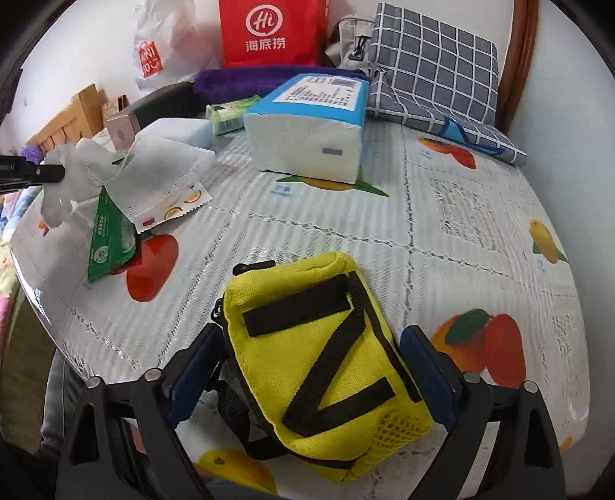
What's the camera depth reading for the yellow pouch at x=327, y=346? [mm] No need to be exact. 98
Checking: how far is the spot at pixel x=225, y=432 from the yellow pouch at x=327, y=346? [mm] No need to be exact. 67
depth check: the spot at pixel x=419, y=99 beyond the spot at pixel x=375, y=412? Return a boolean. True
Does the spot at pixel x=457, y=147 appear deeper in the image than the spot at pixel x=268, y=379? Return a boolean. True
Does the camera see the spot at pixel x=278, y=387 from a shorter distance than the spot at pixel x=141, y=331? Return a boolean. True
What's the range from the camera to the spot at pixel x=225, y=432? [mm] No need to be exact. 85
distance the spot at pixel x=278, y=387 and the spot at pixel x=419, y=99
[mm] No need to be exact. 457
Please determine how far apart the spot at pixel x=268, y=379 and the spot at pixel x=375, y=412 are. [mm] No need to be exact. 46
